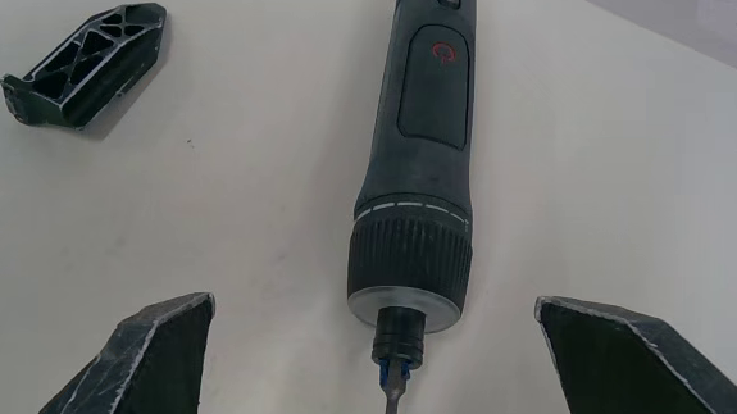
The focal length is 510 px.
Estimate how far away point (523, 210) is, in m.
0.177
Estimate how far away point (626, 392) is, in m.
0.074
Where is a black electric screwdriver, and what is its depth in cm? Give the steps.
Pixel: (410, 250)
Endpoints: (350, 247), (471, 257)
Size in pixels = √((471 − 350)² + (257 − 247)²) = 121 px
True size ≈ 3.4 cm
Depth = focal length × true size / size in pixels = 510 × 3.4 / 121 = 14.3 cm
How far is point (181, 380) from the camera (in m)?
0.080
